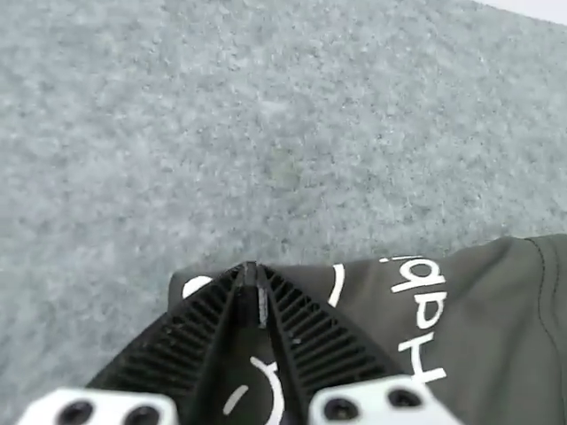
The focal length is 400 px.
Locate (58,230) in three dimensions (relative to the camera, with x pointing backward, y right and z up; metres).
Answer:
(-0.142, -0.075, -0.008)

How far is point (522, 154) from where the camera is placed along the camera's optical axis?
228 mm

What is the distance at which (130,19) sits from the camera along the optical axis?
0.623 feet

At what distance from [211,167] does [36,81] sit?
0.257 feet

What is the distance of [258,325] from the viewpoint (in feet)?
0.408

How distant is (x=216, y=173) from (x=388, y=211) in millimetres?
79

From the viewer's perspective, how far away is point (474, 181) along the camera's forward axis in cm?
20.5

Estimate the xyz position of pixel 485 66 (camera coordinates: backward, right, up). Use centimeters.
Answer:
(-25.4, 13.3, 8.8)

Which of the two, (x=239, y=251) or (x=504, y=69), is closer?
(x=239, y=251)

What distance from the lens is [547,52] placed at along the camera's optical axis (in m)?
0.288

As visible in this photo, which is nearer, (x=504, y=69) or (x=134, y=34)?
(x=134, y=34)

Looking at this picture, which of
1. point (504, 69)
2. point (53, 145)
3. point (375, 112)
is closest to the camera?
point (53, 145)

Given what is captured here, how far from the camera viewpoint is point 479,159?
21.4 cm

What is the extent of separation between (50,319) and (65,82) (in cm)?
9.6

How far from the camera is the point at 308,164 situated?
0.181 metres

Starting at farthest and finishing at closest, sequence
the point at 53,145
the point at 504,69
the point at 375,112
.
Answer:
the point at 504,69 → the point at 375,112 → the point at 53,145

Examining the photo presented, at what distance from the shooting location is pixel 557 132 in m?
0.249

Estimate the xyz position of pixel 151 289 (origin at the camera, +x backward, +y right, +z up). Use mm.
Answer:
(-142, -43, -29)

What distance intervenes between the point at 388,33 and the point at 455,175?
94mm

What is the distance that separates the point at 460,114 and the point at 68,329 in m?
0.214

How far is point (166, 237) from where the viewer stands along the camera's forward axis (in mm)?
151

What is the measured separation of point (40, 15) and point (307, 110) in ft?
0.415

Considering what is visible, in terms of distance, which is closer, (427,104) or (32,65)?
(32,65)
